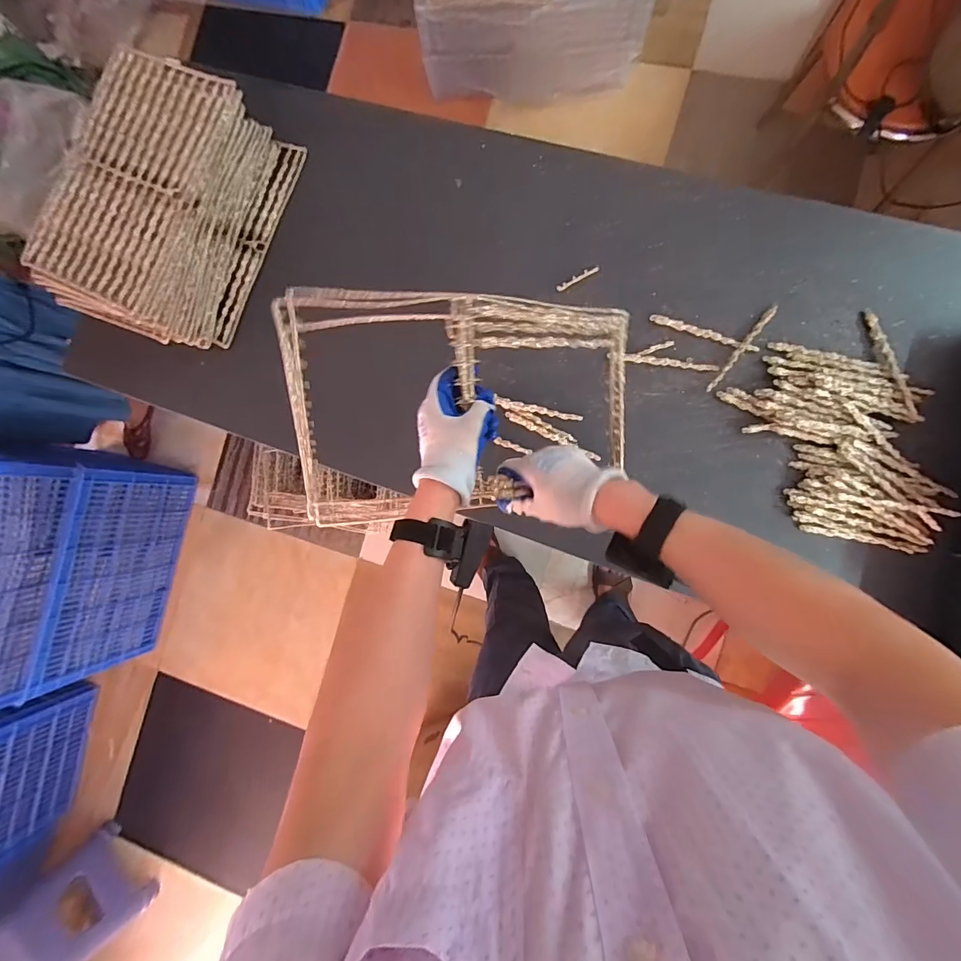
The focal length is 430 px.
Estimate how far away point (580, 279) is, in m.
0.676
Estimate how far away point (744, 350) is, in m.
0.628
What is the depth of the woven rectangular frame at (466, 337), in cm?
46.9
